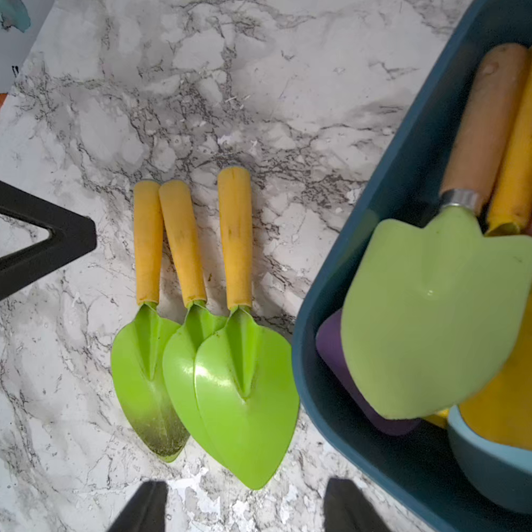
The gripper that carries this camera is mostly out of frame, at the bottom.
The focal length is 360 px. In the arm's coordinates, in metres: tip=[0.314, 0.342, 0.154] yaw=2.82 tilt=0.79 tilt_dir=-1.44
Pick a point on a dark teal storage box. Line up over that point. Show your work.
Dark teal storage box: at (417, 504)
Going straight down, the gripper lands at: (332, 440)
Error right in the picture ≈ 0.045 m
Error up in the picture ≈ -0.014 m
Picture right, in the arm's axes = (cos(yaw), sin(yaw)) = (cos(2.82), sin(2.82)) = (-0.949, 0.316)
Picture up, in the arm's axes = (-sin(yaw), cos(yaw)) = (-0.316, -0.949)
Move = error right × picture right + error up × picture up = 0.045 × (-0.949, 0.316) + (-0.014) × (-0.316, -0.949) = (-0.038, 0.028) m
Goal = tip + move = (0.314, 0.342) + (-0.038, 0.028) = (0.276, 0.370) m
Distance to move = √((-0.038)² + 0.028²) = 0.047 m
Lined up before the move (within 0.02 m)? 0.047 ≥ 0.02, so no
